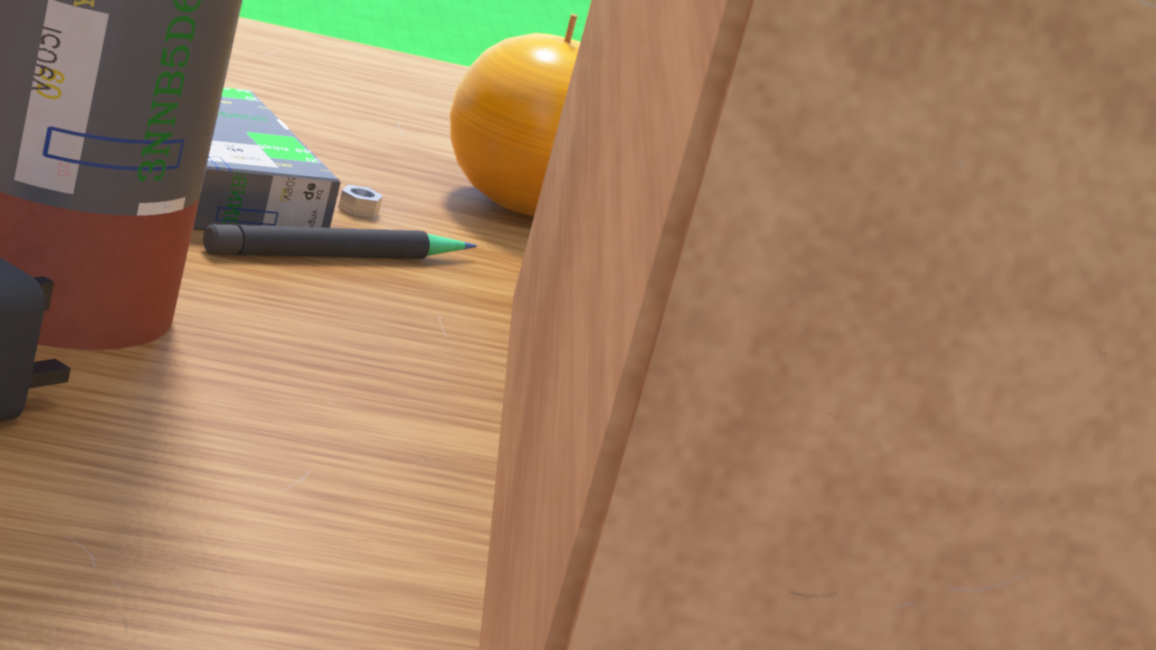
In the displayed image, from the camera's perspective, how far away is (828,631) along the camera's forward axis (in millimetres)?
423

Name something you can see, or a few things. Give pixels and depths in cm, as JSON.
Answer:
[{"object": "nut", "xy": [360, 201], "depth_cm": 85.8}]

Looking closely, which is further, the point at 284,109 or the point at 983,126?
the point at 284,109

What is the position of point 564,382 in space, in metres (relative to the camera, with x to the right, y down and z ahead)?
(-0.003, 0.012, 0.528)

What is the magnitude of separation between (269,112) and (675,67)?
0.438 m

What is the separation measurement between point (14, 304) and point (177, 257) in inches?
3.73

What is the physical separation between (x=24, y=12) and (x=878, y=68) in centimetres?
32.9

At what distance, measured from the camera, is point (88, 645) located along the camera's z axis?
539 mm

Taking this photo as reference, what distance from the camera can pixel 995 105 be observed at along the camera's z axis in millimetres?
393

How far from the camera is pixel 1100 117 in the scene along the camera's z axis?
393 mm

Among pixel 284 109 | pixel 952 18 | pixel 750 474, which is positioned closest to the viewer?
pixel 952 18

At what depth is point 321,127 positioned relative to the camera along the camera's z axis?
0.949 meters

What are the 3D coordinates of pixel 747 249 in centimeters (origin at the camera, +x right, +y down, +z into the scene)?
(2.7, -1.2, 40.1)

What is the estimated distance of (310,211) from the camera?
0.820 m

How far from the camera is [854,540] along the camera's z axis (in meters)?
0.418

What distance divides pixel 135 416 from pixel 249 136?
20.2 cm

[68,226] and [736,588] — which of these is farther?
[68,226]

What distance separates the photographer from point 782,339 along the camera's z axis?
0.406 meters
